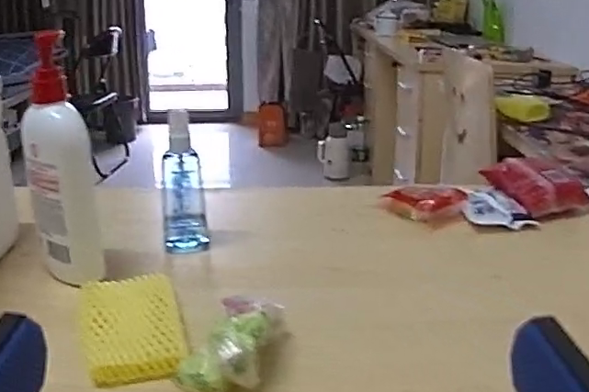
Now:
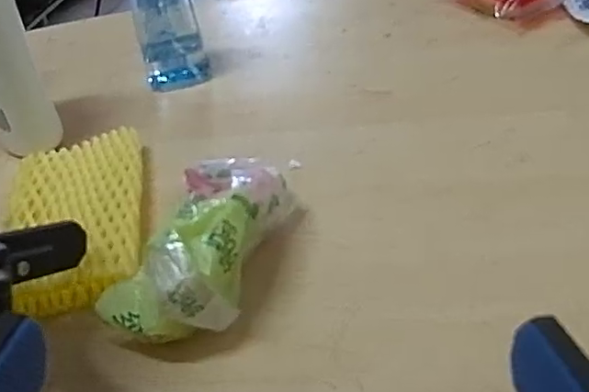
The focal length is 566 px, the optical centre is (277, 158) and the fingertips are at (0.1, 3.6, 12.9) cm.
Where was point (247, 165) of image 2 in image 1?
[261, 299]
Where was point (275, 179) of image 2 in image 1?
[278, 309]
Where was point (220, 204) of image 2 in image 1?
[253, 316]
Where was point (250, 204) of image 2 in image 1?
[269, 319]
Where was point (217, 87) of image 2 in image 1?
[215, 255]
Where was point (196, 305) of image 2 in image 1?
[243, 368]
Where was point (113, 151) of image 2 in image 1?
[155, 287]
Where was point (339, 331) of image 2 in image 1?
out of view
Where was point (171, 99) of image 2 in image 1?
[182, 260]
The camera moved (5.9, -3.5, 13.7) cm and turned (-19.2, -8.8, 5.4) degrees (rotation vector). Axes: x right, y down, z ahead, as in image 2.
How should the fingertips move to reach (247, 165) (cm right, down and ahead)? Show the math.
Match in image 1: (261, 299)
Lens distortion: small
Without the rotation = (261, 299) rotated by (19.2, 8.8, -5.4) degrees = (353, 103)
Parallax in x = 353 - 247 = 106 px
Pixels from centre = 353 - 277 = 76 px
Depth = (focal length * move right - pixels from centre * move ahead) / parallax = (566 * 5.9 - 76 * 13.7) / 106 = (3339.4 - 1041.2) / 106 = 2298.2 / 106 = 21.7 cm
Right of the camera = (x - centre x) * depth / focal length = (247 - 277) * 21.7 / 566 = -1.2 cm
Down from the camera = (y - centre y) * depth / focal length = (165 - 158) * 21.7 / 566 = 0.3 cm
From the fingertips = (right, down, depth) - fingertips = (-1.2, 0.3, 21.7) - (0.1, 3.6, 12.9) = (-1.3, -3.3, 8.8) cm
Between the fingers? no
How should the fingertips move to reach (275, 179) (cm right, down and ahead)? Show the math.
Match in image 1: (278, 309)
Lens distortion: small
Without the rotation = (278, 309) rotated by (19.2, 8.8, -5.4) degrees = (370, 112)
Parallax in x = 370 - 275 = 95 px
Pixels from centre = 370 - 277 = 93 px
Depth = (focal length * move right - pixels from centre * move ahead) / parallax = (566 * 5.9 - 93 * 13.7) / 95 = (3339.4 - 1274.1) / 95 = 2065.3 / 95 = 21.7 cm
Right of the camera = (x - centre x) * depth / focal length = (275 - 277) * 21.7 / 566 = -0.1 cm
Down from the camera = (y - centre y) * depth / focal length = (179 - 158) * 21.7 / 566 = 0.8 cm
From the fingertips = (right, down, depth) - fingertips = (-0.1, 0.8, 21.7) - (0.1, 3.6, 12.9) = (-0.2, -2.8, 8.8) cm
Between the fingers? no
